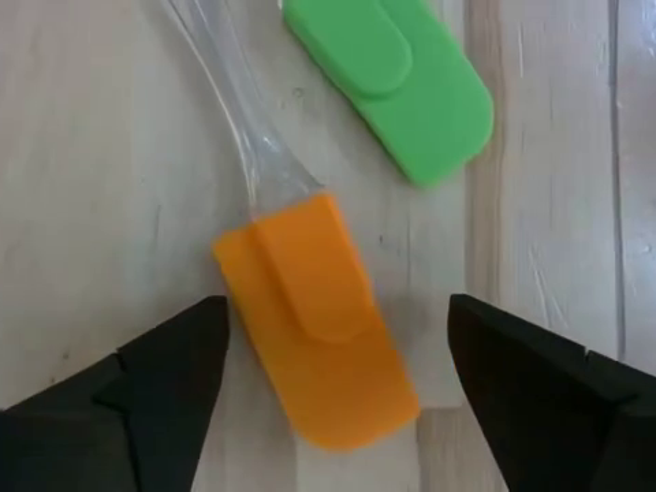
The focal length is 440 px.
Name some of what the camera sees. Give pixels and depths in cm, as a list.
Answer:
- green spatula [397, 75]: 11.1 cm

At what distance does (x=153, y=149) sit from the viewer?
0.106 m

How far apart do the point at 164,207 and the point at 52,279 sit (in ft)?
0.101

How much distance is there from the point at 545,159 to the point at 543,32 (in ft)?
0.116

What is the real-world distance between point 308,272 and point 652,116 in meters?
0.108

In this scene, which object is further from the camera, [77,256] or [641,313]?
[641,313]

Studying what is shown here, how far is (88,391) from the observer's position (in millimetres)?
60

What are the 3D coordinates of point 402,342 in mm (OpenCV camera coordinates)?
(19, 24, 114)

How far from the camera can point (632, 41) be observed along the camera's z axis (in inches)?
5.06

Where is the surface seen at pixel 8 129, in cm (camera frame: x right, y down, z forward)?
(-7.5, -2.8, 10.1)

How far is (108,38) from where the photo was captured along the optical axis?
0.345ft

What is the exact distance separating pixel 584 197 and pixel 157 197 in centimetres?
11.3

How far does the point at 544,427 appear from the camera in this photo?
0.243 feet

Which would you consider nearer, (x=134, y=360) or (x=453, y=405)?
(x=134, y=360)

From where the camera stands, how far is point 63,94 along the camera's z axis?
0.103 meters

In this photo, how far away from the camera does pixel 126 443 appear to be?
2.26 inches

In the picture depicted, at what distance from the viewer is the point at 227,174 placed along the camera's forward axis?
0.109 meters
